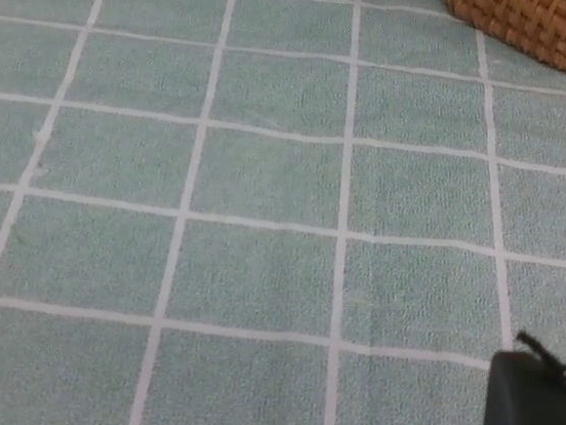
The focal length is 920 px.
Q1. Tell me the distance from the viewpoint to point 297,166.
A) 54.8 centimetres
B) 29.5 centimetres
A1. B

Q2. From this vantage point, how far off is point 353,23?
A) 35.4 centimetres
B) 62.0 centimetres
C) 20.2 centimetres
D) 108.8 centimetres
A2. A

Q3. Which object has the greater depth, point 317,67 or point 214,284?
A) point 317,67
B) point 214,284
A3. A

